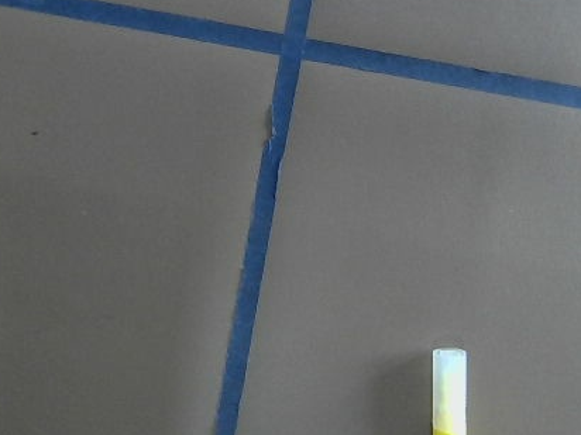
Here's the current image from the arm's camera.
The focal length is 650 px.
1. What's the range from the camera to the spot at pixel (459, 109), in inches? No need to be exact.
12
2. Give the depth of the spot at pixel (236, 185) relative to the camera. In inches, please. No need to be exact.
12
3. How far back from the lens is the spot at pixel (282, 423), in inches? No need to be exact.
12
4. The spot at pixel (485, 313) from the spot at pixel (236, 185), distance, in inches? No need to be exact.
5
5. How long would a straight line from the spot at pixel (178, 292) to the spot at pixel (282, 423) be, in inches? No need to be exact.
3
